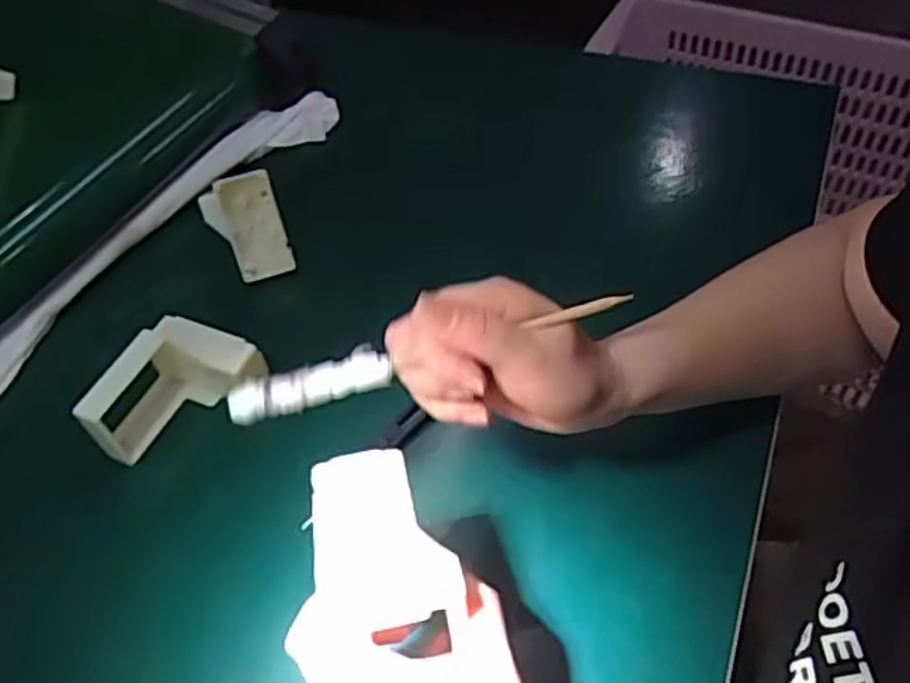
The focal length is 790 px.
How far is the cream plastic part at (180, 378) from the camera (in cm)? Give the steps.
Opposite edges: (95, 440), (245, 339)
True size: about 12.3 cm
Size in the image = sqrt((245 - 95)^2 + (440 - 339)^2) = 181 px
Depth = focal length * true size / size in the image = 790 * 12.3 / 181 = 53.7 cm
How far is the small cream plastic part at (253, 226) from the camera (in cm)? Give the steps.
Opposite edges: (230, 176), (263, 280)
True size: about 8.3 cm
Size in the image = sqrt((263 - 230)^2 + (280 - 176)^2) = 109 px
Depth = focal length * true size / size in the image = 790 * 8.3 / 109 = 60.2 cm
